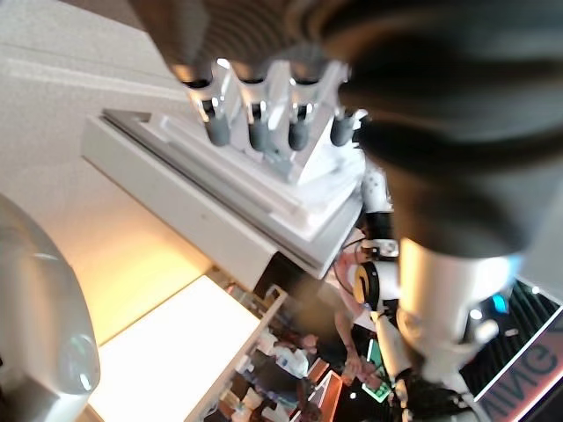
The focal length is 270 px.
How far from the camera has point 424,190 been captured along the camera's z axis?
6.3 cm

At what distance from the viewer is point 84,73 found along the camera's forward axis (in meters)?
0.68

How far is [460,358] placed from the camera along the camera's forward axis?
0.14 m

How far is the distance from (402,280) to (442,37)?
77mm

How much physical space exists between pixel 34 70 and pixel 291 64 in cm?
78.7

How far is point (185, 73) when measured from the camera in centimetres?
10.3

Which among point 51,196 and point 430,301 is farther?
point 51,196

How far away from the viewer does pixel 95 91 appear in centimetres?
71.8

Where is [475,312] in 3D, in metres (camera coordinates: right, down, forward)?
(0.067, 0.031, 0.098)

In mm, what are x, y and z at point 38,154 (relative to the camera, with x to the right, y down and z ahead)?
(-628, -181, 686)

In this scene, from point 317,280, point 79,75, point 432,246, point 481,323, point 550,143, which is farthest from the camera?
point 79,75

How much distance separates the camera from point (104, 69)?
2.322ft

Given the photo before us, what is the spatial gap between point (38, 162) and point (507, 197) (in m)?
0.95

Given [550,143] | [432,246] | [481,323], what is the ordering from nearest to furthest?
[550,143] < [432,246] < [481,323]

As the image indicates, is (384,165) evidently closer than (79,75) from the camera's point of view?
Yes

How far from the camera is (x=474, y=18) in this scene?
0.04 m

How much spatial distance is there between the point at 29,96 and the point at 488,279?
88.9 centimetres

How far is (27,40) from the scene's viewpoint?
558 millimetres

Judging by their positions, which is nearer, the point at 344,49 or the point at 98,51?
the point at 344,49

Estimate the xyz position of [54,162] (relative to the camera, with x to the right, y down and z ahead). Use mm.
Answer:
(-620, -170, 726)

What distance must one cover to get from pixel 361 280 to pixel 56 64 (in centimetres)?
81.3

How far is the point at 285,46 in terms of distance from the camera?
0.07 metres
